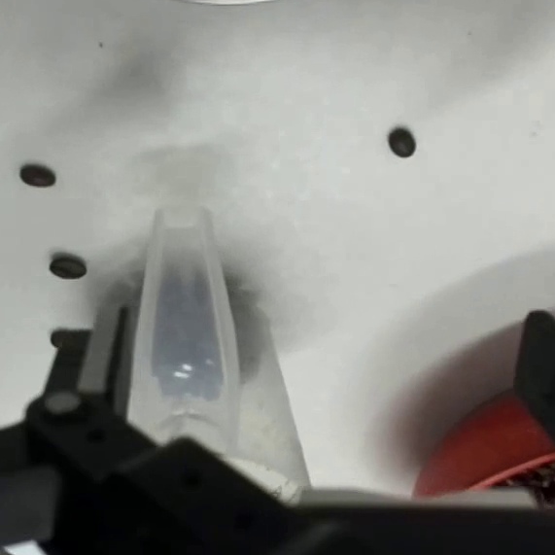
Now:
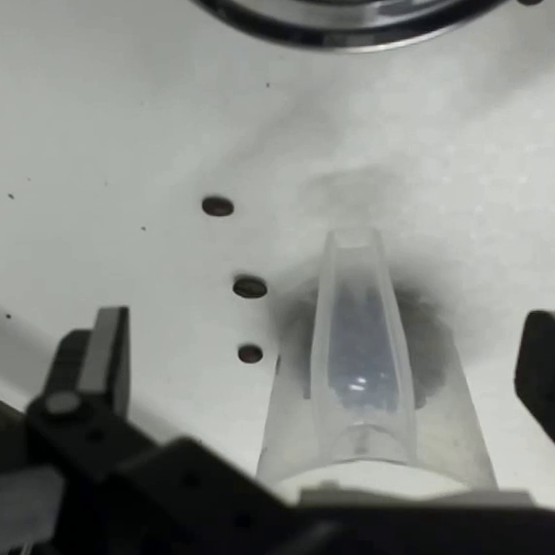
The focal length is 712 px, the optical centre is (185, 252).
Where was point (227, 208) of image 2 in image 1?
[49, 179]
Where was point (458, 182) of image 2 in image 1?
[286, 168]
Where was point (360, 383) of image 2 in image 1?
[185, 370]
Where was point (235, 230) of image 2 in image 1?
[56, 204]
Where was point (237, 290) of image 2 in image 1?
[54, 269]
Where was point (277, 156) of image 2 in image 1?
[106, 126]
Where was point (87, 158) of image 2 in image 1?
out of view
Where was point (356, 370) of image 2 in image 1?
[181, 357]
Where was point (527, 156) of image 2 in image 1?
[352, 147]
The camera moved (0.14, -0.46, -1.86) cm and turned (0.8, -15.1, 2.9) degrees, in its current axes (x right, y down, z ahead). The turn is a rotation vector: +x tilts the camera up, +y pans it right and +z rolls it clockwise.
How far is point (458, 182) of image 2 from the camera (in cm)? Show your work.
In image 1: (286, 168)
Lens distortion: small
Corrected for the turn = (286, 168) rotated by (-0.8, 15.1, -2.9) degrees = (485, 162)
Shift in x = 485 - 458 = 27 px
Pixels from centre = 485 - 185 = 300 px
Depth = (focal length * move right - pixels from centre * move ahead) / shift = (712 * 0.14 - 300 * (-1.86)) / 27 = (99.68 - (-558)) / 27 = 657.68 / 27 = 24.4 cm
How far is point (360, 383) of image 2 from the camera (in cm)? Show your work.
In image 1: (185, 370)
Lens distortion: small
Corrected for the turn = (185, 370) rotated by (-0.8, 15.1, -2.9) degrees = (384, 380)
Shift in x = 384 - 360 = 24 px
Pixels from centre = 384 - 185 = 199 px
Depth = (focal length * move right - pixels from centre * move ahead) / shift = (712 * 0.14 - 199 * (-1.86)) / 24 = (99.68 - (-370.14)) / 24 = 469.82 / 24 = 19.6 cm
